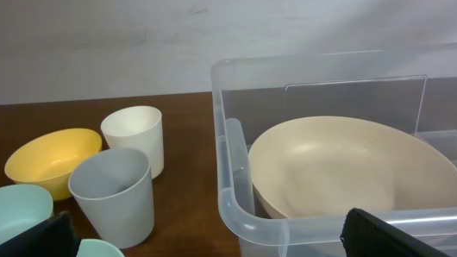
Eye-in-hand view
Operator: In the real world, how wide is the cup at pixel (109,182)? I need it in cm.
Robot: The cup at pixel (109,182): about 6.6 cm.
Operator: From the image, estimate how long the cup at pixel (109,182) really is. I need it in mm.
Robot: I'd say 100 mm.
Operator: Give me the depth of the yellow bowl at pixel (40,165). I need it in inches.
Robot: Roughly 15.6 in.
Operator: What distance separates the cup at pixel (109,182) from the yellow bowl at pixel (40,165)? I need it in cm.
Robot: Approximately 16.8 cm.
